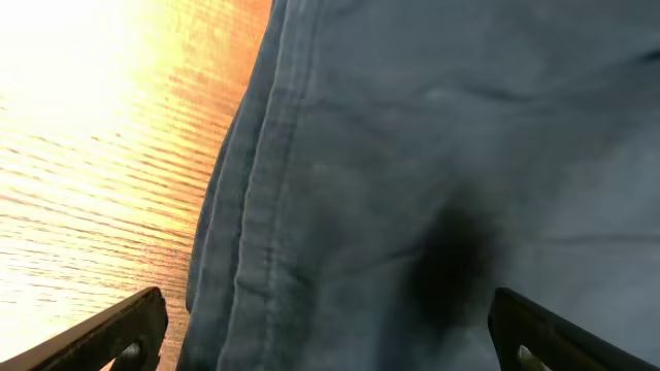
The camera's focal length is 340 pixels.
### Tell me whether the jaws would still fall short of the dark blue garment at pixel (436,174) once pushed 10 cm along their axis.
No

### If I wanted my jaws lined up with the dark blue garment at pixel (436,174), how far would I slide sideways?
Right 4 cm

